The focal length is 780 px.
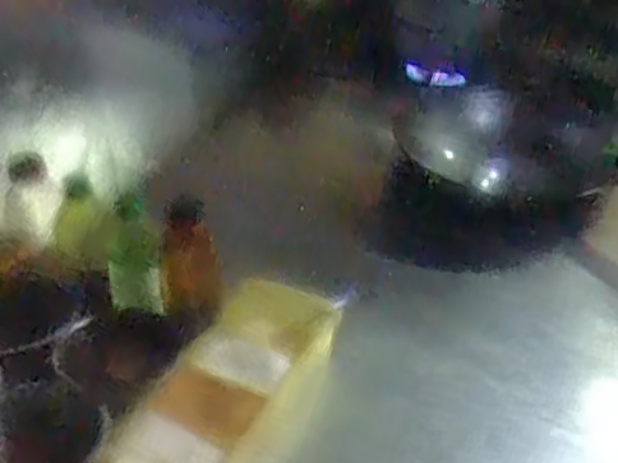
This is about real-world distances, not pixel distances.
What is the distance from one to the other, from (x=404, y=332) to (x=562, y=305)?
0.230 meters

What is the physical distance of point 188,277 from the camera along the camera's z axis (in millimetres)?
885

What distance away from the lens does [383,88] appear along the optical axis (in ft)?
3.349

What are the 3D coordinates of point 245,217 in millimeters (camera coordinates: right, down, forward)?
(-95, -21, 1193)

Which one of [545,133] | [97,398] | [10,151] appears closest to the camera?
[97,398]

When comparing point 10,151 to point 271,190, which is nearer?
point 10,151

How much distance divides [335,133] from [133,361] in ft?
1.436

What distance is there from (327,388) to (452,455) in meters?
0.151

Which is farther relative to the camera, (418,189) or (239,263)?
(418,189)

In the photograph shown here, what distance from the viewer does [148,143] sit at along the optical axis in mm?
1127

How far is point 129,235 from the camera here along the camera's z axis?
0.879 metres

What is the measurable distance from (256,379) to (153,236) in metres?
0.197

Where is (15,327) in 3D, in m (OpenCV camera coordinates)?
(-0.302, 0.099, 0.816)

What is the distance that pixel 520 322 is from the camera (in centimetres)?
100.6

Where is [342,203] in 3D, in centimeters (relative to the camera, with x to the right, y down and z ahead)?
(5.2, -4.3, 120.3)

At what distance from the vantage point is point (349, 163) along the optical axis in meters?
1.143

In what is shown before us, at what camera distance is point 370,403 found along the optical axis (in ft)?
2.741

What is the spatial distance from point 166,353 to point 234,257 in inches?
5.55

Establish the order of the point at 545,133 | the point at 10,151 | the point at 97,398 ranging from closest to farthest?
the point at 97,398 < the point at 10,151 < the point at 545,133

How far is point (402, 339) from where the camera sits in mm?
919

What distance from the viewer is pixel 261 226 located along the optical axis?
1212mm

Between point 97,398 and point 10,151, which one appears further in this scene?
point 10,151

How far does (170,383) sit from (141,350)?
0.050m
